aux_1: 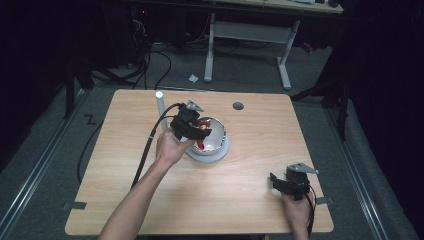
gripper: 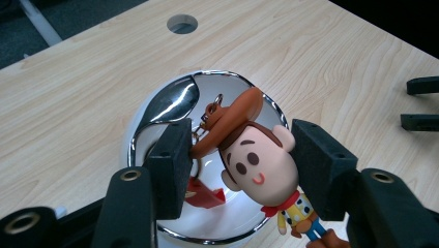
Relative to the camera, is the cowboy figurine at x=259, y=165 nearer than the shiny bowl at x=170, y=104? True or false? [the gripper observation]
True.
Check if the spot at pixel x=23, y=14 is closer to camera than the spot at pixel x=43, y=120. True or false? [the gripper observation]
False.
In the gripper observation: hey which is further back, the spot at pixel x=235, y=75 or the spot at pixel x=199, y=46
spot at pixel x=199, y=46
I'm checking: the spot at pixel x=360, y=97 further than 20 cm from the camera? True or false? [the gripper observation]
True.
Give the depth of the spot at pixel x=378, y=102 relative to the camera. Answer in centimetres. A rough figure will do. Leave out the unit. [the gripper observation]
31
